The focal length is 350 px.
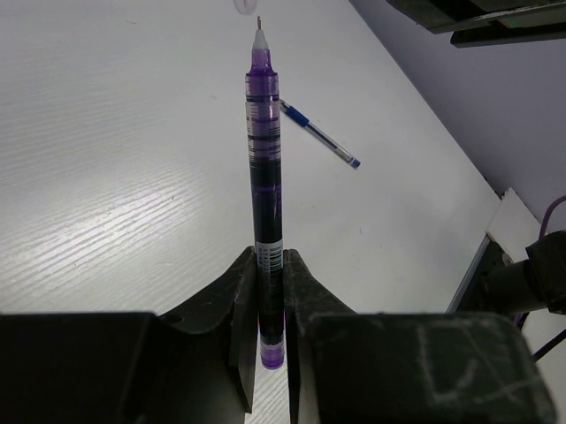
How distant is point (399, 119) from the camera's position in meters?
0.548

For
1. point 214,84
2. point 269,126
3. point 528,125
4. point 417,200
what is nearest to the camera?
point 269,126

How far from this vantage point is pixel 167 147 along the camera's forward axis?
301 millimetres

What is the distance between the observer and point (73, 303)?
0.217m

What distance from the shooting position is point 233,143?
34.3 centimetres

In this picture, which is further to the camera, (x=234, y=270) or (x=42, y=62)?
(x=42, y=62)

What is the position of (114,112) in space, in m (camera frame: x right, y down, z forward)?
(-0.143, -0.088, 0.288)

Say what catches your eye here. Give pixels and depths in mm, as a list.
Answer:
- purple pen (264, 149): 101 mm

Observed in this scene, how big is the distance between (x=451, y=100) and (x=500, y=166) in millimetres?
159

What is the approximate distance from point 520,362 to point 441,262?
1.489 feet

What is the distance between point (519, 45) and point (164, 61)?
0.569m

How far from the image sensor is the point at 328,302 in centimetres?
8.6

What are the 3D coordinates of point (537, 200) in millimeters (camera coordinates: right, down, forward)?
(474, -32, 645)

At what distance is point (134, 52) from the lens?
1.069ft

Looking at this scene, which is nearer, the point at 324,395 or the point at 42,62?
the point at 324,395

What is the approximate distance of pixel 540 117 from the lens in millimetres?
589

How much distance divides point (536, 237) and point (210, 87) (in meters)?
0.626

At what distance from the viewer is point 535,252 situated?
40.0 cm
